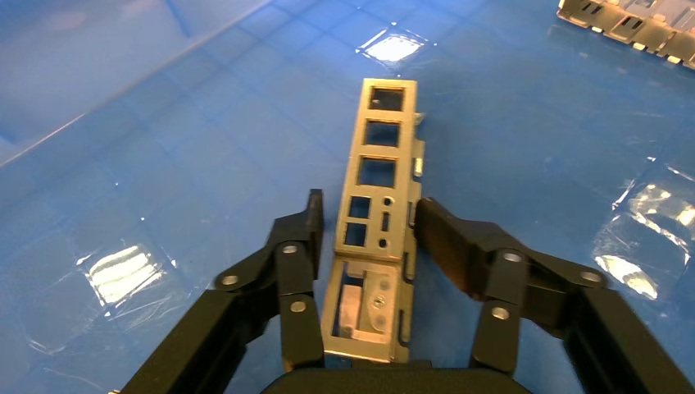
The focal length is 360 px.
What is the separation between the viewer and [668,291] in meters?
0.15

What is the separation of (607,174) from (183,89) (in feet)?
0.82

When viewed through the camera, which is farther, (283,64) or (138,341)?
(283,64)

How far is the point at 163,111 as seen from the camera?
8.90 inches

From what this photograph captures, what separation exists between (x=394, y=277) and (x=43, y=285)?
0.570 ft

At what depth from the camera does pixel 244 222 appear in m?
0.18

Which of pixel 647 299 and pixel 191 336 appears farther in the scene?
pixel 647 299

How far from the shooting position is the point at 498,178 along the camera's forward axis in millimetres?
179

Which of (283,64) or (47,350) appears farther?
(283,64)

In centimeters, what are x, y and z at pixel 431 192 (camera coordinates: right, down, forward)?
(4.2, -0.4, 17.9)

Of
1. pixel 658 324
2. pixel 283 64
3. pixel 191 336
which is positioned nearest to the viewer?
pixel 191 336

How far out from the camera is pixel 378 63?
227 millimetres

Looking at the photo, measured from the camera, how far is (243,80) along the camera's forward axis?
0.23 meters

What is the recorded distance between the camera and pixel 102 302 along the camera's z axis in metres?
0.17

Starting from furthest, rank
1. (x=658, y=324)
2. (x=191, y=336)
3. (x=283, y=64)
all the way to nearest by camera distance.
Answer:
(x=283, y=64) → (x=658, y=324) → (x=191, y=336)

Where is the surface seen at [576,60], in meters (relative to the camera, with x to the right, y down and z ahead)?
(0.137, -0.085, 0.212)

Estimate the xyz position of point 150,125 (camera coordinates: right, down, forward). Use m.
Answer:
(-0.124, -0.048, 0.221)

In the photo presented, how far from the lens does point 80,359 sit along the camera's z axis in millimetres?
157

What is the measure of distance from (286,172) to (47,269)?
0.428 feet

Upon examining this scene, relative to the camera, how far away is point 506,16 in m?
0.24

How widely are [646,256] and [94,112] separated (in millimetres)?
319

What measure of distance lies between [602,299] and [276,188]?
0.478 ft

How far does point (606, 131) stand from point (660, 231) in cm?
5.7
